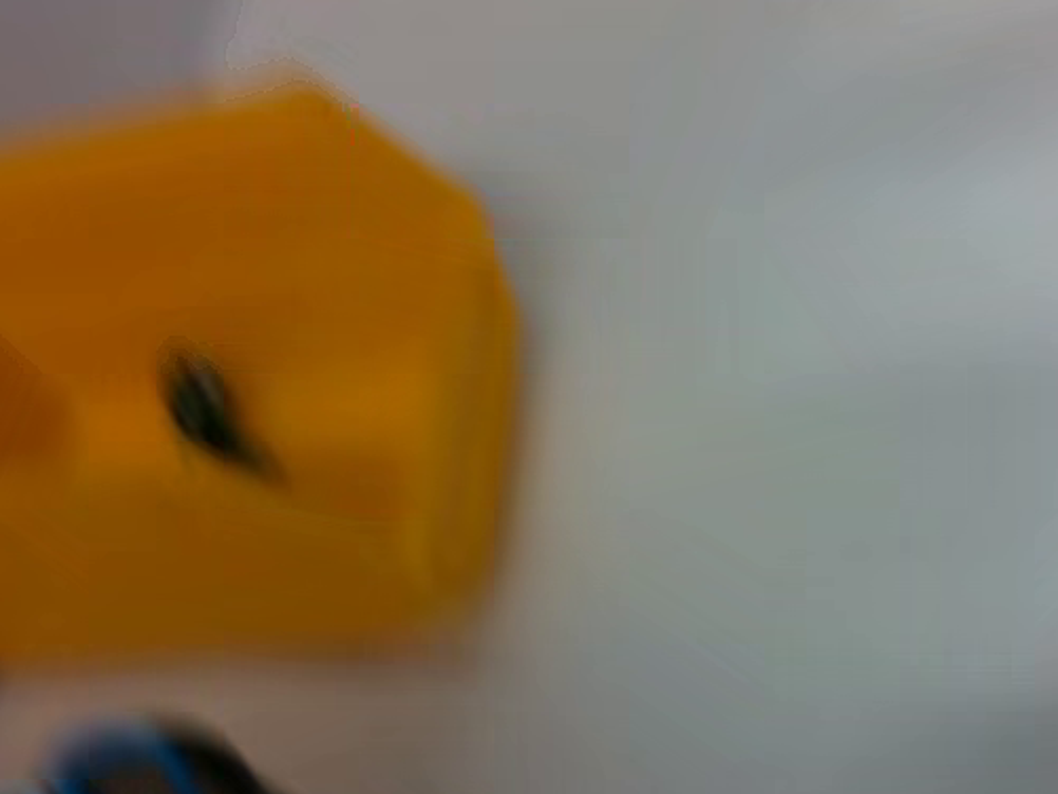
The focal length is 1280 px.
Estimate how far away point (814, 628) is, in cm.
39.4
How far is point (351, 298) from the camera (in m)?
0.463
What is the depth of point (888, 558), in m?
0.398
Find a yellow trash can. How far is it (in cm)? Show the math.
Position in the image: (256, 237)
Opposite edges: (235, 100), (235, 651)
Size in the image = 651 - 100 = 551 px
Real size: about 18.1 cm
Depth = focal length * real size / size in the image = 1280 * 18.1 / 551 = 42.0 cm
